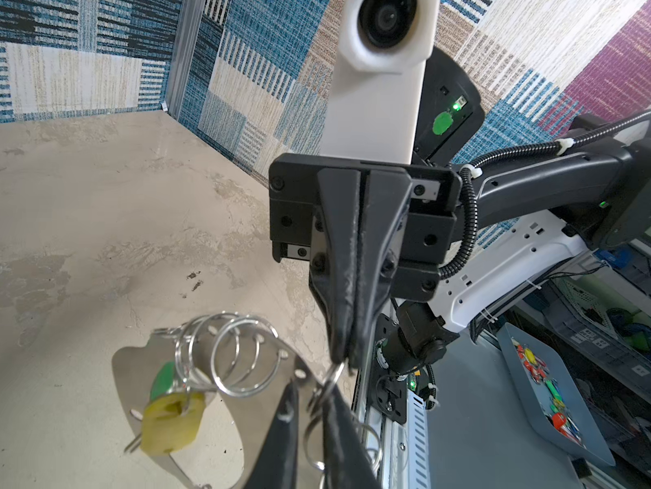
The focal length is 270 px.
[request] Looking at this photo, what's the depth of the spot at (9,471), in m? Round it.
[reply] roughly 0.21m
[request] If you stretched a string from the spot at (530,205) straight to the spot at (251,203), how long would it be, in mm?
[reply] roughly 528mm
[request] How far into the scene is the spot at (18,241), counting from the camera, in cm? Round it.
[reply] roughly 32cm
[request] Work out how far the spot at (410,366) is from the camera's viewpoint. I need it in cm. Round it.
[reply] roughly 48cm
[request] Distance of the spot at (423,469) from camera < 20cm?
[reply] nope
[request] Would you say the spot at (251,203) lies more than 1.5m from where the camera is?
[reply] nope
